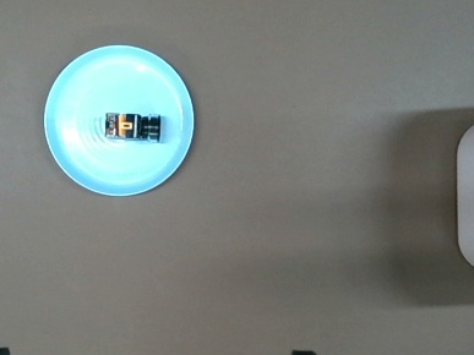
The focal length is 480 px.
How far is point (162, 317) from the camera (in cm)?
62.2
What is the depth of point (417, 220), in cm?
61.6
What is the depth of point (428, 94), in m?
0.605
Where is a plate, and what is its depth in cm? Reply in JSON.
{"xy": [79, 149], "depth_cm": 60.1}
